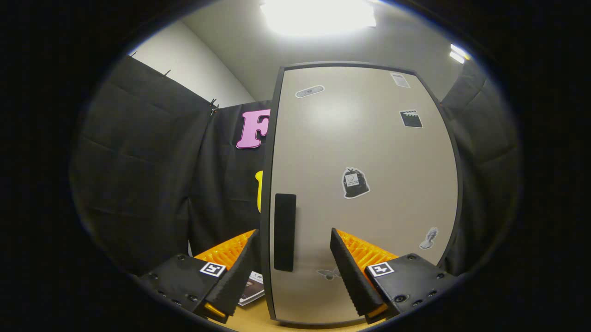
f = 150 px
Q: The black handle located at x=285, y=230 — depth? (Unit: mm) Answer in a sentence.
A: From the lens, the black handle located at x=285, y=230 is about 186 millimeters away.
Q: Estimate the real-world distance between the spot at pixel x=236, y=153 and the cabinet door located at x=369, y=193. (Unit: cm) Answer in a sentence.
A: The direct distance between the spot at pixel x=236, y=153 and the cabinet door located at x=369, y=193 works out to 83.3 centimeters.
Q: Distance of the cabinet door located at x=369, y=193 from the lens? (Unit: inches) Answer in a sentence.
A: Measured from the camera, the cabinet door located at x=369, y=193 is 7.7 inches away.
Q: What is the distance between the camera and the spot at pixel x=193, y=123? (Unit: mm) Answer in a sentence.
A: The spot at pixel x=193, y=123 is at a depth of 865 millimeters.
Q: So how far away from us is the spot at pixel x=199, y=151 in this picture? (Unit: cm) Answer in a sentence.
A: The distance from the camera to the spot at pixel x=199, y=151 is 88.4 centimeters.
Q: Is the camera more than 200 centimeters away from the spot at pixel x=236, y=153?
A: Nope.
